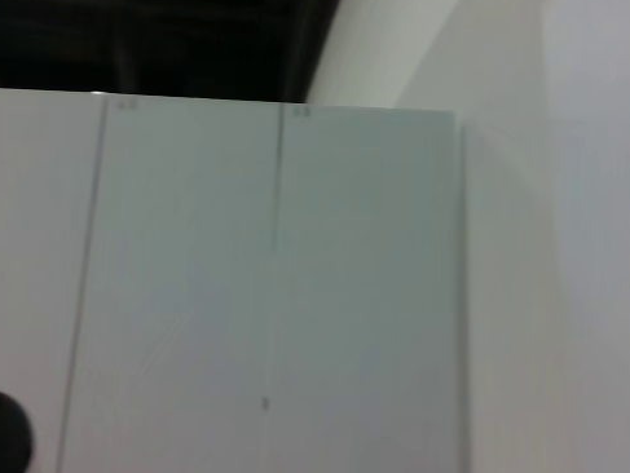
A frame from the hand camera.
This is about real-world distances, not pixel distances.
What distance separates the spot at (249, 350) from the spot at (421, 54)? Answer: roughly 0.88 m
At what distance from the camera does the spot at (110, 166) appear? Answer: roughly 1.59 m
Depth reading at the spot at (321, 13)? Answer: roughly 3.22 m
